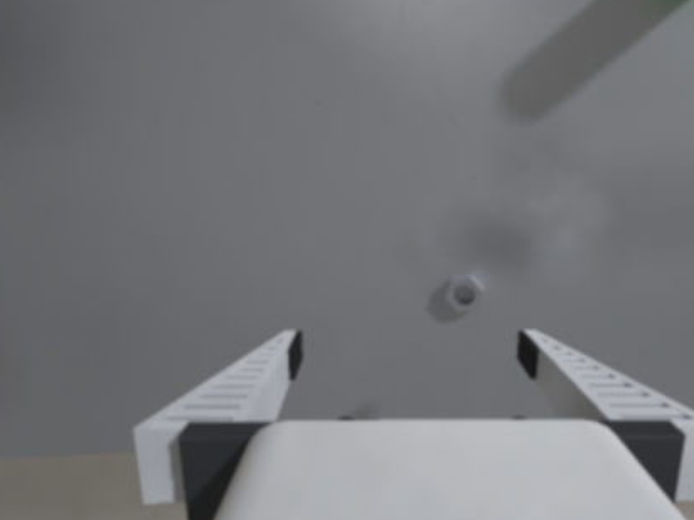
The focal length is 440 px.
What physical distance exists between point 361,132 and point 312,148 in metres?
0.03

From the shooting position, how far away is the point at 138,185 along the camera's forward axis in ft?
0.92

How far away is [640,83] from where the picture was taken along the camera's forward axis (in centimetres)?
16.8

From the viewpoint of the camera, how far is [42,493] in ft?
5.07

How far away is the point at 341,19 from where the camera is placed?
211mm

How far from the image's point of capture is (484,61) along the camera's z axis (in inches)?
7.47

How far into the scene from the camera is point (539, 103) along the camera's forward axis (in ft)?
0.61

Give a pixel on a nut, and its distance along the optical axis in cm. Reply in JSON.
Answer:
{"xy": [460, 302], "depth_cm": 21.3}

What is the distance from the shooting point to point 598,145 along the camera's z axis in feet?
0.59

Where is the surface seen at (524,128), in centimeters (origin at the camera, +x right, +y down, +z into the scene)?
(8.0, -5.9, 18.9)

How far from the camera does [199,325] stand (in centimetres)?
28.7

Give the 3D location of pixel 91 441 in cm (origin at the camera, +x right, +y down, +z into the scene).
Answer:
(-18.8, 13.5, 35.2)
